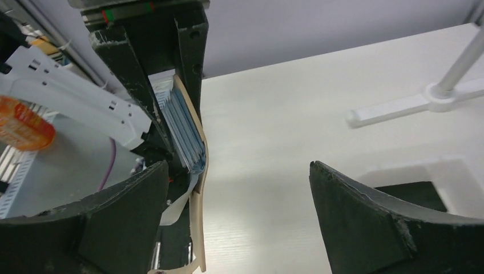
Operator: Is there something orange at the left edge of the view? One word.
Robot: Yes
Operator: how much further forward from the gripper tips to the point at [190, 137]
I need it in m. Answer in JSON.
Robot: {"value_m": 0.043}
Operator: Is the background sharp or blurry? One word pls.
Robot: Blurry
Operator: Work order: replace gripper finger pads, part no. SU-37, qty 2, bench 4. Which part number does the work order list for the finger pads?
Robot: SU-37
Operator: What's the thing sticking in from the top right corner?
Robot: It's a white pole or leg joined to a white horizontal bar, like part of a stand or furniture base.
